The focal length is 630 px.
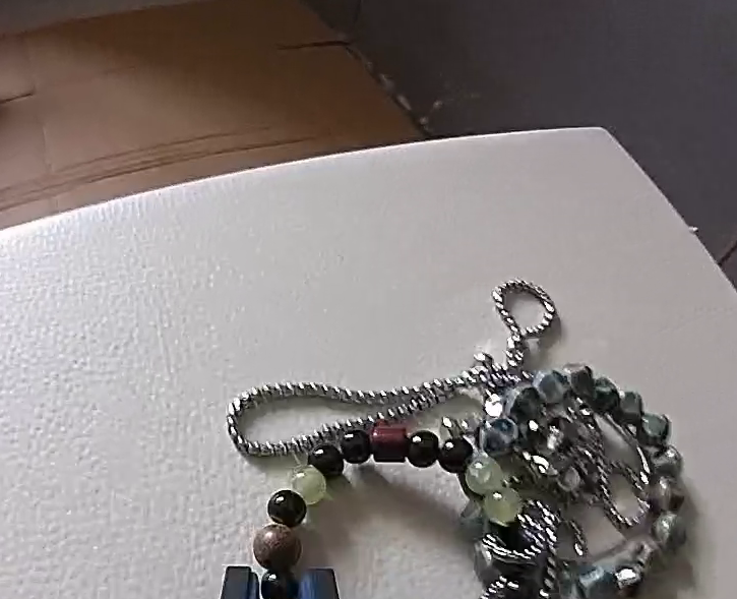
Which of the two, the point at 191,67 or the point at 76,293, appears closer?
the point at 76,293

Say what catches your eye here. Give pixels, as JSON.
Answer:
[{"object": "silver chain", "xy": [319, 404]}, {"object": "beaded bracelet", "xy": [286, 528]}]

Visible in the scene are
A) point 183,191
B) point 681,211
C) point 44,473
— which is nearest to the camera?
point 44,473

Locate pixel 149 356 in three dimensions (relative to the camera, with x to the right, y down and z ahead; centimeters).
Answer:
(-5.3, 1.3, 14.4)

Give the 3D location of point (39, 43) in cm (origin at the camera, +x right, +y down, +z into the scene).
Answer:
(-57.4, -50.6, 97.8)

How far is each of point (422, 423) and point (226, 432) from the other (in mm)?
47

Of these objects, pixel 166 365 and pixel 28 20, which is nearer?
pixel 166 365

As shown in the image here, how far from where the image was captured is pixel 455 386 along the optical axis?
15.7 centimetres

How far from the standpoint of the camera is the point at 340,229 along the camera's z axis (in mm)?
182

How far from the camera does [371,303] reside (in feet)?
0.55

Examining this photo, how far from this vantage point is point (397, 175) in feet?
0.66

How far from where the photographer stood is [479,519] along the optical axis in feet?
0.42

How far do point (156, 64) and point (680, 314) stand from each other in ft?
3.23

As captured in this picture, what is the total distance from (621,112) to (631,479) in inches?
23.04

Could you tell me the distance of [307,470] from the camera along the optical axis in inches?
5.17

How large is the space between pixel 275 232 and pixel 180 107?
2.701 feet

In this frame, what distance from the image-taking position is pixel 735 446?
16.8cm

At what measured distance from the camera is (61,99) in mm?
882
